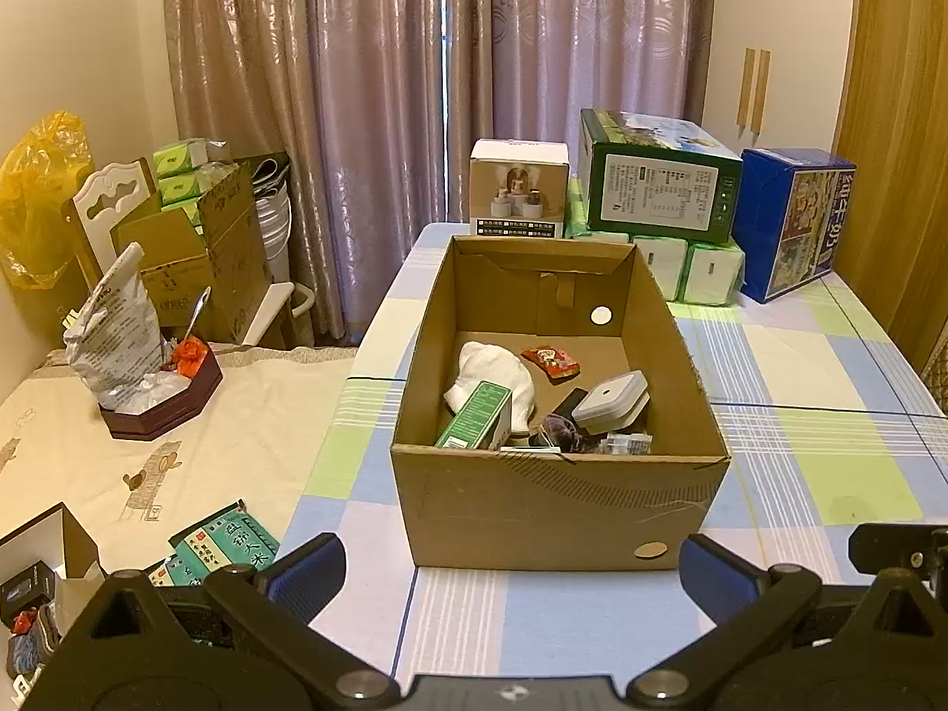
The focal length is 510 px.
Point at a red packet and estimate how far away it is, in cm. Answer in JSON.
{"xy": [551, 360], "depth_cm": 56.6}
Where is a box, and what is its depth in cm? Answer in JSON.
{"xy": [560, 417], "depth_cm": 45.7}
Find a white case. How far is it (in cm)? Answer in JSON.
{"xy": [610, 397], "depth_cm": 47.3}
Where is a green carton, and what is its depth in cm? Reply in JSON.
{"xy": [475, 417], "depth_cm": 42.1}
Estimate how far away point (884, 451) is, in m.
0.487
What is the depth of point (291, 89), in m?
1.303
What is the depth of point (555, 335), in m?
0.626
